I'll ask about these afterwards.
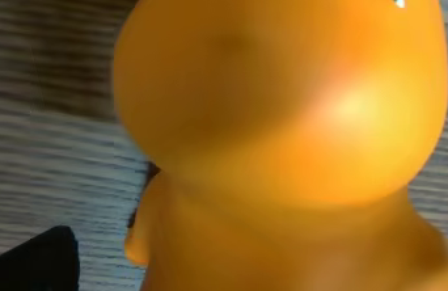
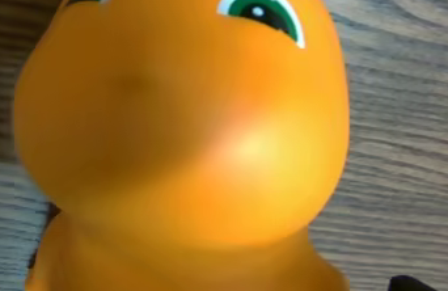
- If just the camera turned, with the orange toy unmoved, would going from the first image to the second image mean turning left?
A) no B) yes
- A
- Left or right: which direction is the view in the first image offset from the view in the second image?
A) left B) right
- A
